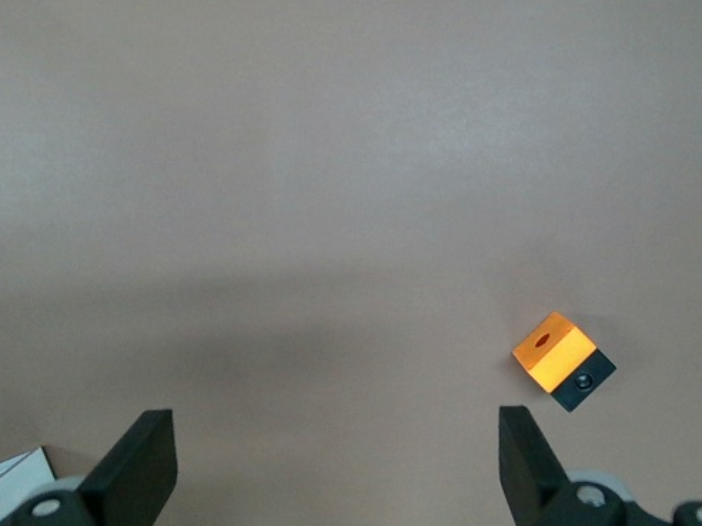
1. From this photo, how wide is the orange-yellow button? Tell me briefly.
7.1 cm wide.
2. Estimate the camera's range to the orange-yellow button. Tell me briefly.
Estimated at 58.1 cm.
